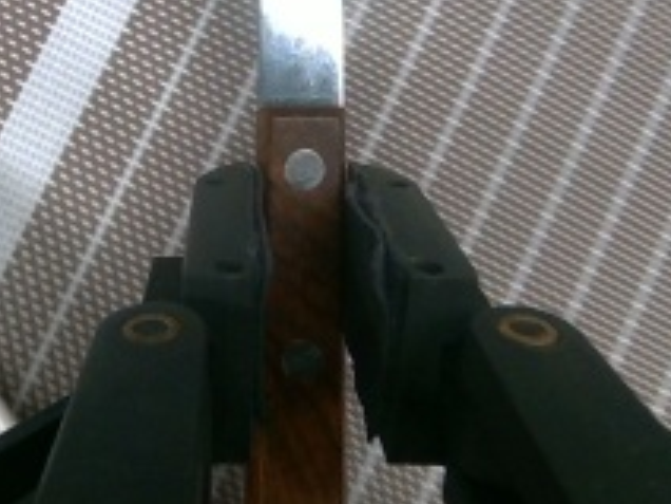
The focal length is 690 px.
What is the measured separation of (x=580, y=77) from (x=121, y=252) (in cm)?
9.6

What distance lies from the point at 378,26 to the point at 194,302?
0.078 meters

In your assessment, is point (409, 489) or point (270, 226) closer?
point (270, 226)

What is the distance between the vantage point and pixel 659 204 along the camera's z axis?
148mm

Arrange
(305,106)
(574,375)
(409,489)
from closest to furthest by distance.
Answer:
1. (574,375)
2. (305,106)
3. (409,489)

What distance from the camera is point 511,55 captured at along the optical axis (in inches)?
5.42

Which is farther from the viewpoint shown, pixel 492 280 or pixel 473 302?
pixel 492 280

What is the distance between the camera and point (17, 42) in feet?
0.372

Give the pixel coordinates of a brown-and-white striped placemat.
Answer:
(606, 64)

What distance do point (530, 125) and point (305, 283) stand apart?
6.8 cm

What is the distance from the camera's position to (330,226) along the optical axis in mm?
94

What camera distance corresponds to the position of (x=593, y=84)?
14.2cm

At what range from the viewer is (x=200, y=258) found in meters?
0.077

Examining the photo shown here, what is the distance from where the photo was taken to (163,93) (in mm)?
121

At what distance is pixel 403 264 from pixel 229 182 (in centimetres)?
2.8

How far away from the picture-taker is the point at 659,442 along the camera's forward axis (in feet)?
0.198

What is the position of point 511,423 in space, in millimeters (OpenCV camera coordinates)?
(15, 15, 64)

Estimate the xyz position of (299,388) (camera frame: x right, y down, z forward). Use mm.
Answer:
(-5, 18, 95)
